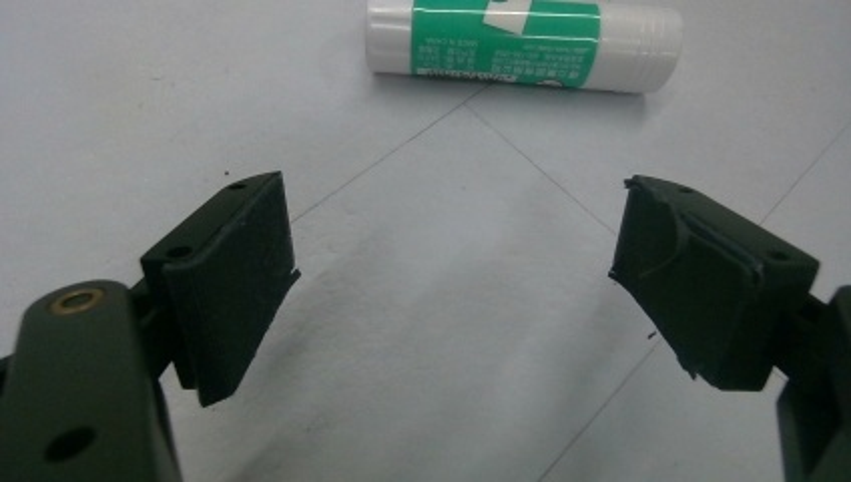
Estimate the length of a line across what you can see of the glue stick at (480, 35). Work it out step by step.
Real size ≈ 9.5 cm
Opposite edges: (366, 27), (678, 51)
Size in the image = √((678 − 366)² + (51 − 27)²) = 313 px
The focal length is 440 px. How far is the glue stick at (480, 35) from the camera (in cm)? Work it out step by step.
Distance from the camera = focal length × real size / size in the image = 440 × 9.5 / 313 = 13.4 cm
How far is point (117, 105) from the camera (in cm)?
14.2
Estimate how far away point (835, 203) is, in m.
0.135
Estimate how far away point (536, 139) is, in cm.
14.1
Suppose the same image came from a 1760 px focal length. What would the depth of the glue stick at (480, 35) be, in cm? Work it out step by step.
Distance from the camera = focal length × real size / size in the image = 1760 × 9.5 / 313 = 53.4 cm
